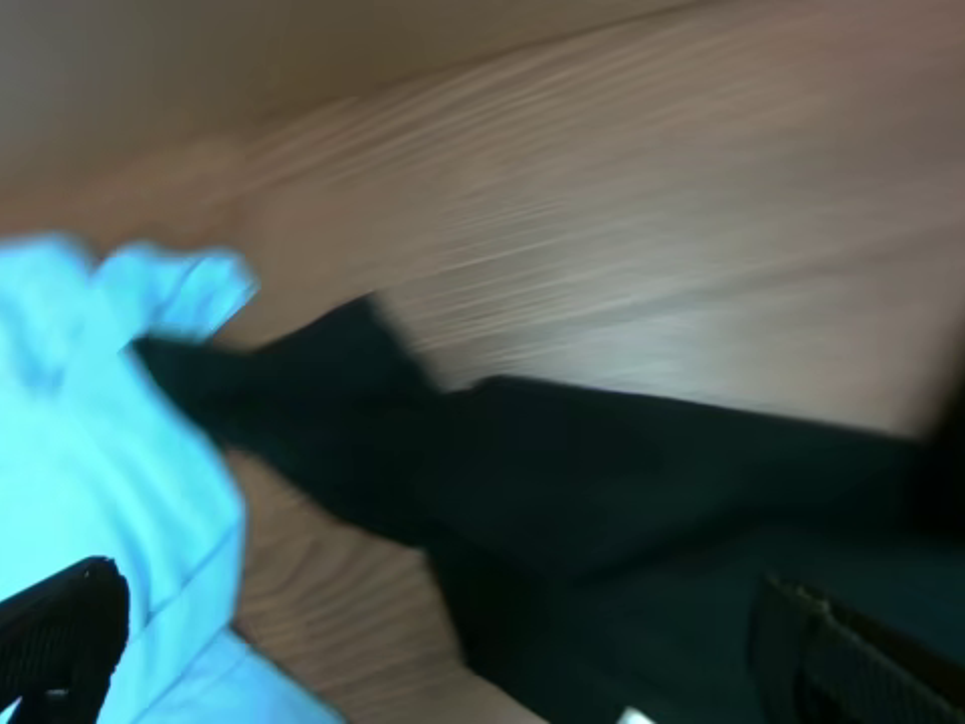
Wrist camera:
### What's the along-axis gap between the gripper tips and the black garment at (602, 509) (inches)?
8 in.

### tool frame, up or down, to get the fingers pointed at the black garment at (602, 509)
Down.

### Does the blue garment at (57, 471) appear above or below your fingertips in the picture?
Above.

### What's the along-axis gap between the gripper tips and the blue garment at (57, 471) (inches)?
9 in.

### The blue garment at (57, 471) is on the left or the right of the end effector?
Left.

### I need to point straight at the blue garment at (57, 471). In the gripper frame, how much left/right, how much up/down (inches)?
Left by 9 in / down by 6 in.

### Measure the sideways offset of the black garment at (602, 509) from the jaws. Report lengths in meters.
Right by 0.09 m.

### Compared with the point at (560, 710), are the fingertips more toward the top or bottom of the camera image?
Top.

